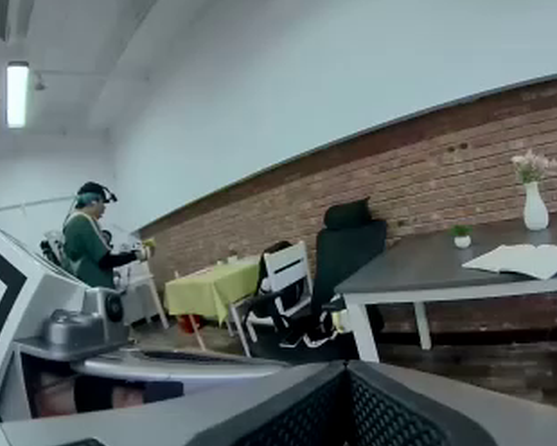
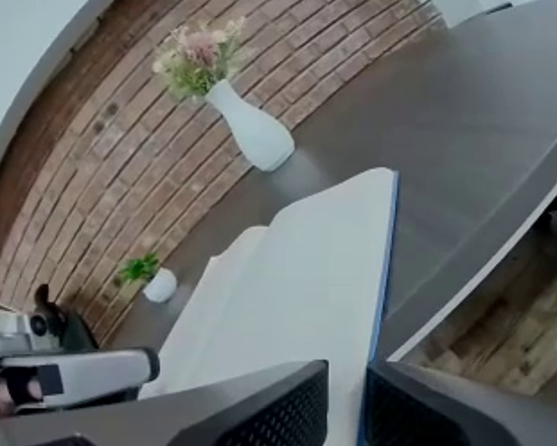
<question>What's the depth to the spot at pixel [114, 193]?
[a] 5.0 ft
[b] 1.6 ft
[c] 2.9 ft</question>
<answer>c</answer>
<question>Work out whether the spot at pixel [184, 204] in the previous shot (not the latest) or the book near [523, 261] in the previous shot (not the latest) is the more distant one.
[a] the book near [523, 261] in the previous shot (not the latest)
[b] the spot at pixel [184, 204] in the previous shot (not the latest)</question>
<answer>b</answer>
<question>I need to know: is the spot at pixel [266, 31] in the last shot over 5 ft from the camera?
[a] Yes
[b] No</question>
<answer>b</answer>
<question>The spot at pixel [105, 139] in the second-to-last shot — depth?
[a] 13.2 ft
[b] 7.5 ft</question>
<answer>a</answer>
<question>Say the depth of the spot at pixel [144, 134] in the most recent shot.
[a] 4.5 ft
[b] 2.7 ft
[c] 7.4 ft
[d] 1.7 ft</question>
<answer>b</answer>
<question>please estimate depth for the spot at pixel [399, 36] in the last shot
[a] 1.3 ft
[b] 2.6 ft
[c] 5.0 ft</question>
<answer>b</answer>
